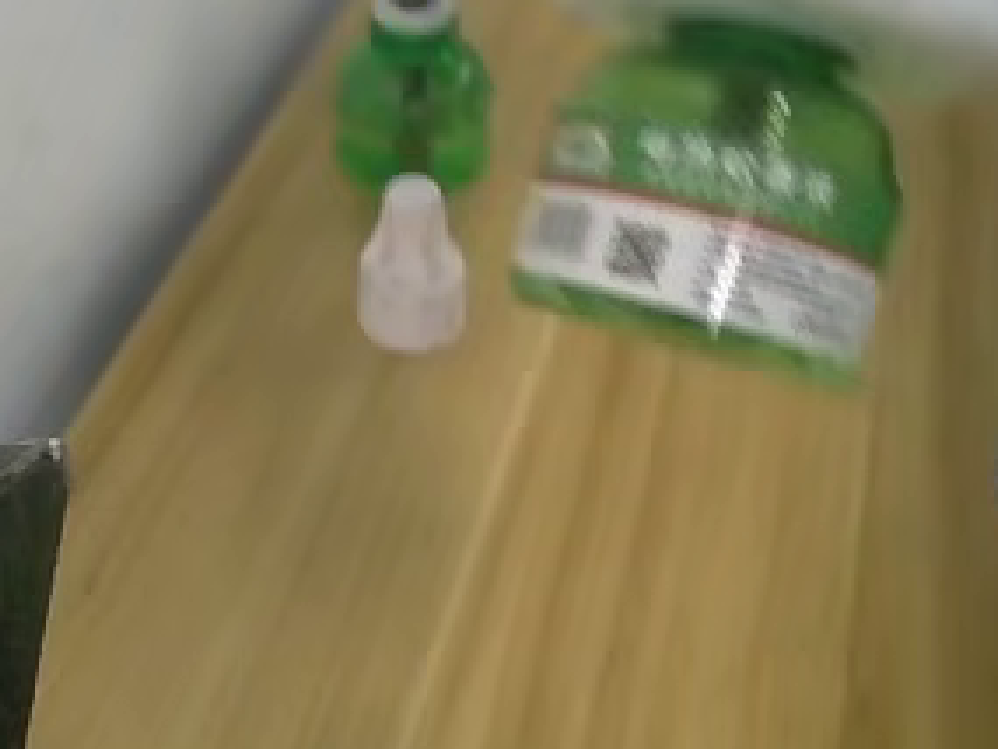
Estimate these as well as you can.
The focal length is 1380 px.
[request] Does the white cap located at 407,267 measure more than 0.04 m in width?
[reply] no
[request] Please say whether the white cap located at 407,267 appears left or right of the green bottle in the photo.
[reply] left
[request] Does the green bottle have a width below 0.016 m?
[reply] no
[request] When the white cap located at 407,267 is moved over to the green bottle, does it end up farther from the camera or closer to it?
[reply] closer
